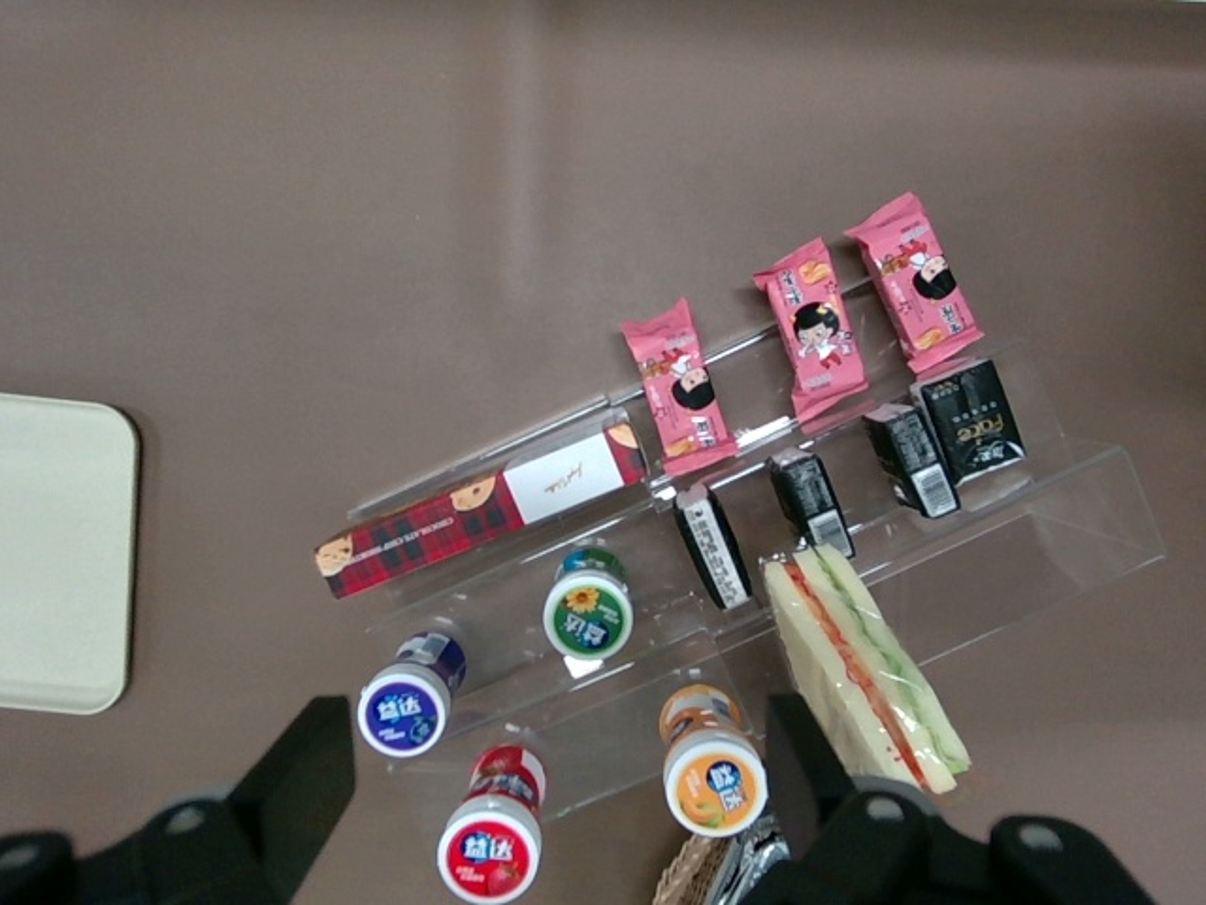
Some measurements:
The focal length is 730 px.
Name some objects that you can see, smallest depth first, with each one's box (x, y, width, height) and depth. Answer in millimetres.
1. sandwich: [763, 545, 207, 249]; 388 mm
2. small black box: [863, 403, 98, 115]; 459 mm
3. small black box: [767, 449, 89, 109]; 460 mm
4. small black box: [675, 483, 77, 126]; 465 mm
5. small black box: [912, 358, 113, 127]; 480 mm
6. red plaid cookie box: [315, 422, 333, 176]; 497 mm
7. pink snack packet: [846, 192, 138, 181]; 526 mm
8. pink snack packet: [754, 238, 113, 186]; 528 mm
9. pink snack packet: [620, 298, 117, 179]; 531 mm
10. clear plastic display rack: [350, 285, 815, 558]; 602 mm
11. white tray: [0, 394, 139, 321]; 604 mm

